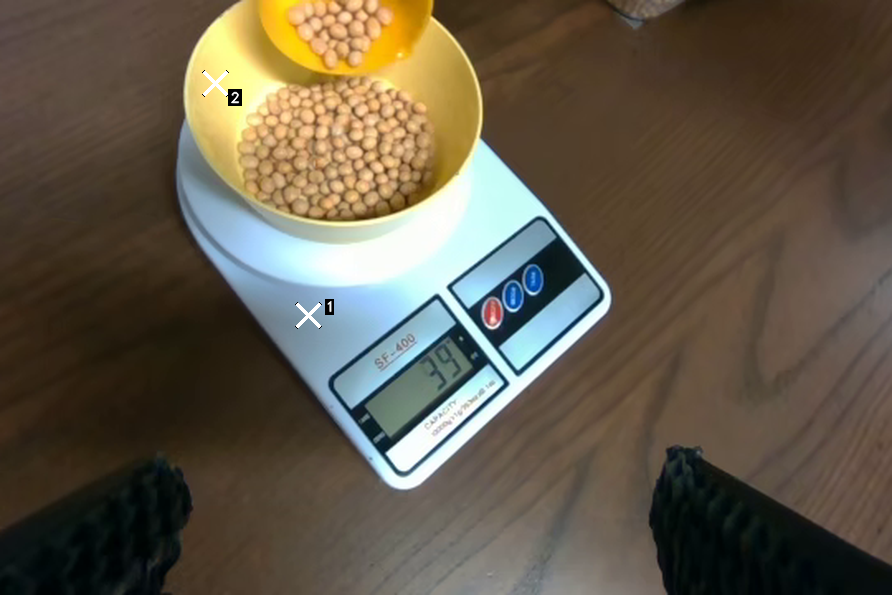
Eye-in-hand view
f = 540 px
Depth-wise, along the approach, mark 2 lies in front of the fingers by 17.0 centimetres.
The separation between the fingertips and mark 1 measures 16.3 centimetres.
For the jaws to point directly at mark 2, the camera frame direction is up.
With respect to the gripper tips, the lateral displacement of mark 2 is 8.8 centimetres to the left.
